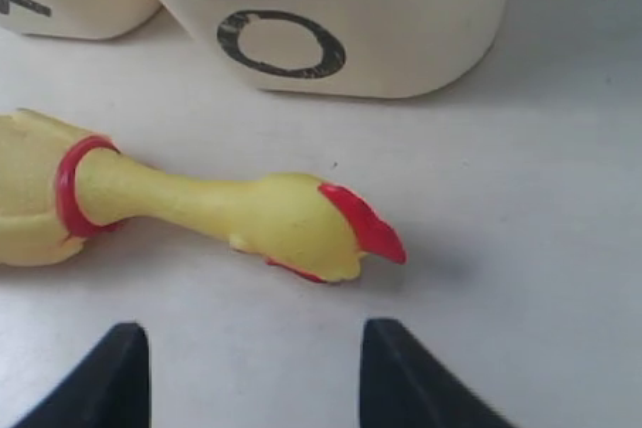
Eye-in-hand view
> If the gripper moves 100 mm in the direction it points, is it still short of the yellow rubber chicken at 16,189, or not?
yes
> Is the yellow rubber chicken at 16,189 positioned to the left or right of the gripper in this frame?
left
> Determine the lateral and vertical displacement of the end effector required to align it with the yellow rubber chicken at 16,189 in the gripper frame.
left by 113 mm, then down by 50 mm
